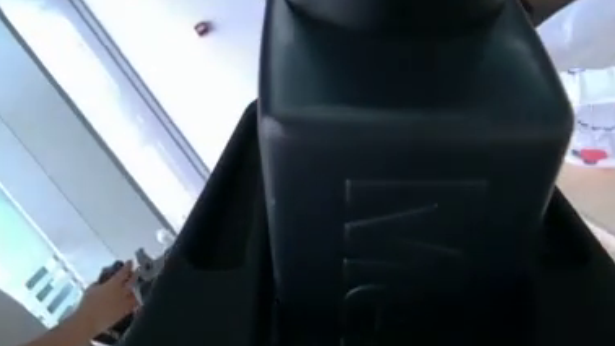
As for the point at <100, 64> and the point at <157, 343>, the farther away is the point at <100, 64>.
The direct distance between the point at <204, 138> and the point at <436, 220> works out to 3.53 meters.
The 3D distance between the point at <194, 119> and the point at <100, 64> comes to 0.67 meters.
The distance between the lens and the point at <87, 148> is 2.43 meters.
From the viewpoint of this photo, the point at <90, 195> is 2.48 meters away.
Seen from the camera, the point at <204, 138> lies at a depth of 3.52 meters.
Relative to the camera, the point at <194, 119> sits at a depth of 3.49 meters.
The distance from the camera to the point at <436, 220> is 0.07 meters.
